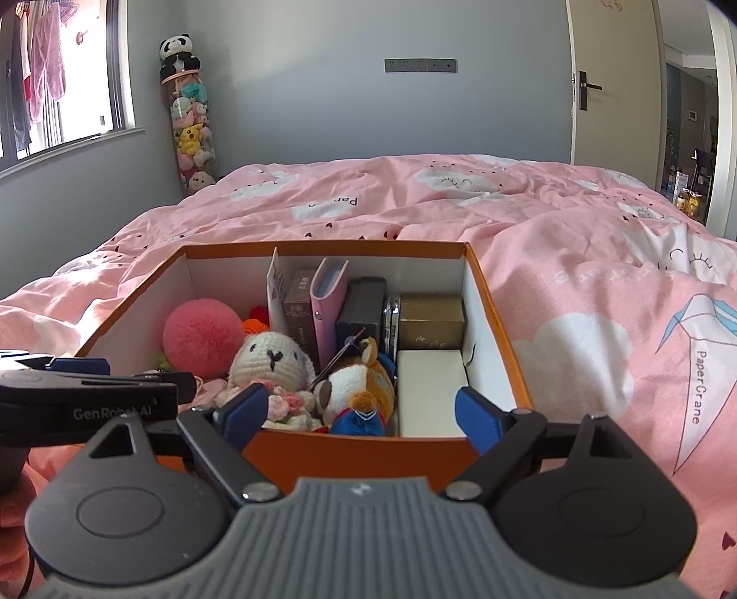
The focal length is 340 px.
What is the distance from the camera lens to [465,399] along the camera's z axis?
0.121m

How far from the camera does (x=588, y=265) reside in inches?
10.72

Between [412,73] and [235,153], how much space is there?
4.238ft

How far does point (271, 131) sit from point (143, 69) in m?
1.020

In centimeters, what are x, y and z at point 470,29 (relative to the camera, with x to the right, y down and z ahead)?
(64.0, -169.1, 149.6)

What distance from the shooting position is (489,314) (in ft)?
0.780

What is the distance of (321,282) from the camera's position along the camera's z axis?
292 millimetres

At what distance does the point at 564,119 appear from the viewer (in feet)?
5.427

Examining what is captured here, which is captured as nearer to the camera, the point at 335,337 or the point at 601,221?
the point at 335,337

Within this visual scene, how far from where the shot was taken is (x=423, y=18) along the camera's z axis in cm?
151.0

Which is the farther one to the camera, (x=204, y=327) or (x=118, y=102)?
(x=118, y=102)

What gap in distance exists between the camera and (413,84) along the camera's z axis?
5.746 ft

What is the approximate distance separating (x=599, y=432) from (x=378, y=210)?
2.259ft

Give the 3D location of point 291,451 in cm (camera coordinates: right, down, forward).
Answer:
(-3.4, 6.6, 14.9)

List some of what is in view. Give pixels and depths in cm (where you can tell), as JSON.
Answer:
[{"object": "door", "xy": [613, 83], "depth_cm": 137.9}, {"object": "pink duvet", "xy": [576, 258], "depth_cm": 30.6}, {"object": "pink pompom", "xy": [203, 332], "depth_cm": 29.3}, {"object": "orange box", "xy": [323, 248], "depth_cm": 33.2}, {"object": "window", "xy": [60, 79]}, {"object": "white crochet bunny", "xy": [272, 360], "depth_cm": 24.9}]

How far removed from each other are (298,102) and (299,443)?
2.254 metres

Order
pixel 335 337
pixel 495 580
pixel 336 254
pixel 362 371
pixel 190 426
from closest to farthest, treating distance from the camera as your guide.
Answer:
pixel 495 580
pixel 190 426
pixel 362 371
pixel 335 337
pixel 336 254

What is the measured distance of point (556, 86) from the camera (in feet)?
5.092
